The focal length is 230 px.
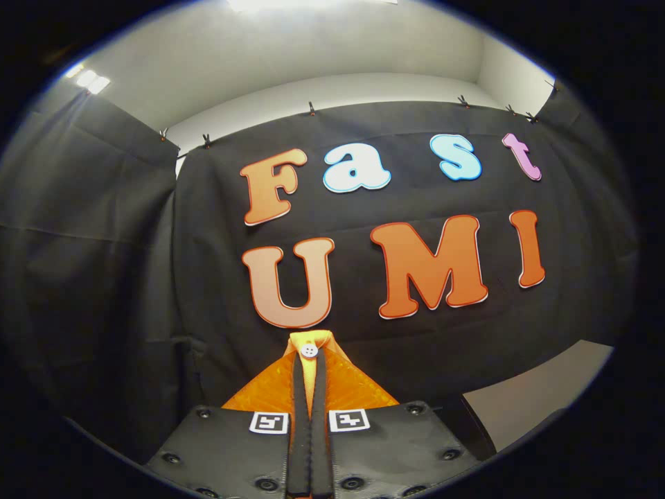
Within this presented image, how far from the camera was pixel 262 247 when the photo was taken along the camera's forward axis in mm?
432

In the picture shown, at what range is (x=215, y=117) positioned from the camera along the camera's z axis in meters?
1.122

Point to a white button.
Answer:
[309, 351]

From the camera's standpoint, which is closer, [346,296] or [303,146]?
[346,296]

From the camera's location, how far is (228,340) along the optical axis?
1.319ft

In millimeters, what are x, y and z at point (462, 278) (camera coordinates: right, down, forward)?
(232, 55, 355)

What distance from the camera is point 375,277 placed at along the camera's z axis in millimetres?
384

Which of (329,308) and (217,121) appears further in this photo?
(217,121)

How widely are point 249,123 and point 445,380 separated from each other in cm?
145.6

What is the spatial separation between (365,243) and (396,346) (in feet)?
0.711

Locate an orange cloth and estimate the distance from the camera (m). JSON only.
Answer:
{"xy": [345, 388], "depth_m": 0.085}

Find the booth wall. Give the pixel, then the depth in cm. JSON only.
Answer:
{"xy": [137, 277], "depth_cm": 31.7}

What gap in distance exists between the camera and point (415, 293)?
1.200 feet

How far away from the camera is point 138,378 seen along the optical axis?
0.794 ft

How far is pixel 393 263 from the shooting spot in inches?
14.98

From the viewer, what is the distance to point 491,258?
0.352 metres

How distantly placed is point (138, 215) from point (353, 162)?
0.464m

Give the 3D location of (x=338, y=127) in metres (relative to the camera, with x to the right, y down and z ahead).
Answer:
(0.022, -0.339, 0.476)

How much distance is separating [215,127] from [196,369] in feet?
4.718

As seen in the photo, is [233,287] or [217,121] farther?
[217,121]
